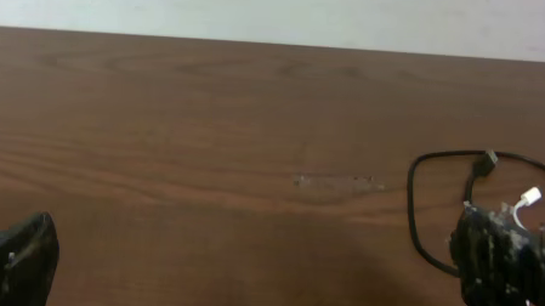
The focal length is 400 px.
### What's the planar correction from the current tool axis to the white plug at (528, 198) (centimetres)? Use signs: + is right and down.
(24.5, 14.5)

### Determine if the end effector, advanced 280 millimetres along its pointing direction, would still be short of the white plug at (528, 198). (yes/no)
no

